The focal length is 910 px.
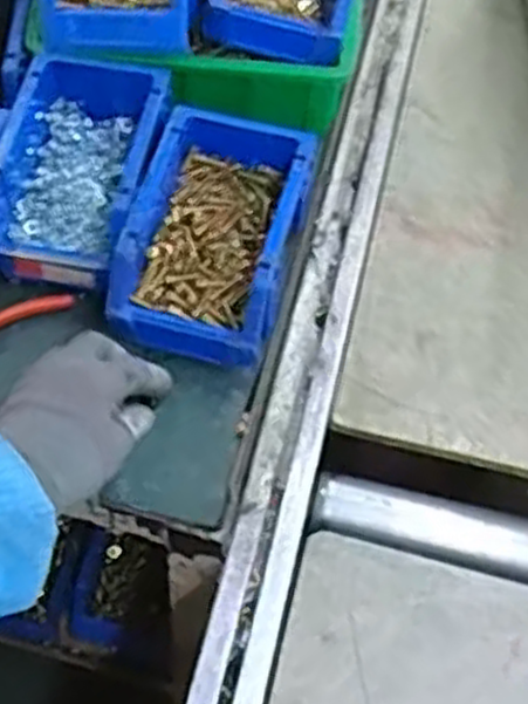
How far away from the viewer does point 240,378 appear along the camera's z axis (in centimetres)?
59.5

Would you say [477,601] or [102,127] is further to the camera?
[102,127]

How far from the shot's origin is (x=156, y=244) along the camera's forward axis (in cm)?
60.2

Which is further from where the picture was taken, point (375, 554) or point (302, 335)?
point (302, 335)

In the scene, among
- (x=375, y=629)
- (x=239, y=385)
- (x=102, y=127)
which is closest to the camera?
(x=375, y=629)

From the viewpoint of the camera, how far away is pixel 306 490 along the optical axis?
0.586 meters

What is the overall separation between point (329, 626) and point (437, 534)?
0.331 feet

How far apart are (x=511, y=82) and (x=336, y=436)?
37.3cm

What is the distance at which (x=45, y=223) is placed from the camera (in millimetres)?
630

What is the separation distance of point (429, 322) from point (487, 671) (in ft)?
0.790

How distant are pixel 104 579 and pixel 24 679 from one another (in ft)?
1.331

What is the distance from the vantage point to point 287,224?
0.588 m

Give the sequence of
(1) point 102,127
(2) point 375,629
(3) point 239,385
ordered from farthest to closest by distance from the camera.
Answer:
(1) point 102,127, (3) point 239,385, (2) point 375,629

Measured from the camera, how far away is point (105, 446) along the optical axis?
20.15 inches

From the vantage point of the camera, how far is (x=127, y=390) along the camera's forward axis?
1.742 feet

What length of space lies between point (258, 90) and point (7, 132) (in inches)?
7.52

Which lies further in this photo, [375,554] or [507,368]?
[507,368]

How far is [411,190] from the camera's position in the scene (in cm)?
72.1

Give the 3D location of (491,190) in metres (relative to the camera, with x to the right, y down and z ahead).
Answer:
(0.176, -0.126, 0.720)

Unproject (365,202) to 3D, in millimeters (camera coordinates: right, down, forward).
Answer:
(79, -117, 715)

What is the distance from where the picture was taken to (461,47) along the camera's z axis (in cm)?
81.2

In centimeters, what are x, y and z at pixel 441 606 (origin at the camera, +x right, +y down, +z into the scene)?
(10.4, 15.0, 54.7)

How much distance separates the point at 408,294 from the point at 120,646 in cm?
45.8
